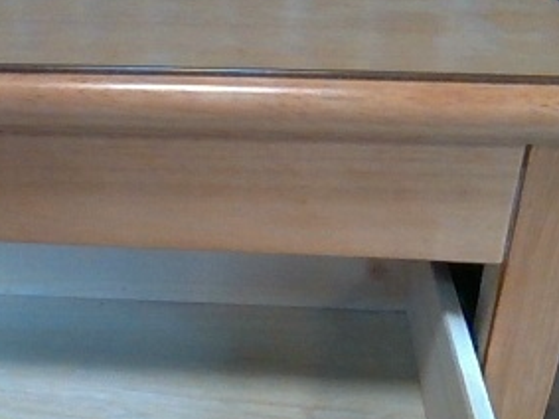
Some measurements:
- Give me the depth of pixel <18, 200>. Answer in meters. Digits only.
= 0.367
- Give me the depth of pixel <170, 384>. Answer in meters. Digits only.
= 0.452
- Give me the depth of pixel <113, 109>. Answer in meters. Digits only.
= 0.332
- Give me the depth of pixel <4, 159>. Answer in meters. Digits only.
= 0.356
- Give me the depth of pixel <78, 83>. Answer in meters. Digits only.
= 0.331
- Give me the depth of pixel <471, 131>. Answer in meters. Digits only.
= 0.337
